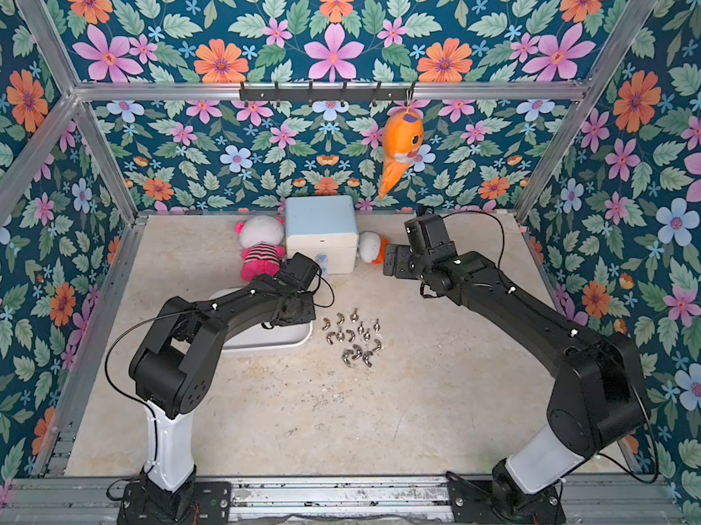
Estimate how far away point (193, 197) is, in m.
1.227
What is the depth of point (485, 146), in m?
1.090
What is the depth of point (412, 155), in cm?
99.1
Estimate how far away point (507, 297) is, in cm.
56.5
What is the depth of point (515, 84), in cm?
95.4
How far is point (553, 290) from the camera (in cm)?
111.2
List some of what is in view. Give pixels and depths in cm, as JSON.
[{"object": "black hook rail", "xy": [378, 95], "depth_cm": 93.4}, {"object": "orange hanging fish plush", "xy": [404, 126], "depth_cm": 93.5}]
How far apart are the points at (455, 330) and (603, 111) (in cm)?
60.5
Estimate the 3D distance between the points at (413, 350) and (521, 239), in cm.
51.3
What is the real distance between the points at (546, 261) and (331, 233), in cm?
64.7
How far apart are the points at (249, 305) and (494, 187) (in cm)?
89.8
